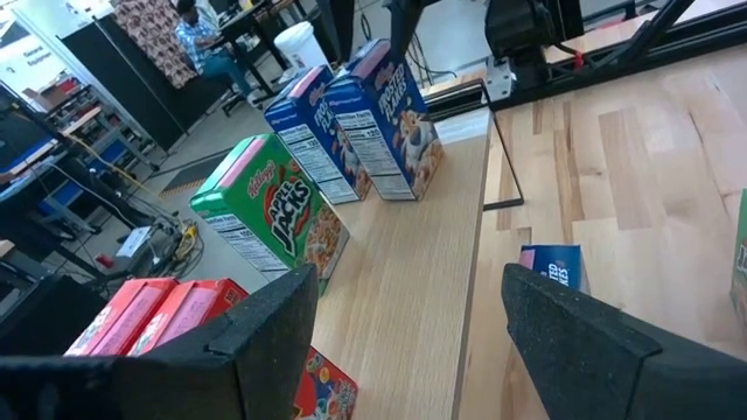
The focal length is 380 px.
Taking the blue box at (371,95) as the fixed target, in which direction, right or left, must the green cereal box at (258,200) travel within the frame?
right
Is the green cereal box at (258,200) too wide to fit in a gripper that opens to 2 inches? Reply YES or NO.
YES
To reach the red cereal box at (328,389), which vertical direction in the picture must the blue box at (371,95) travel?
down
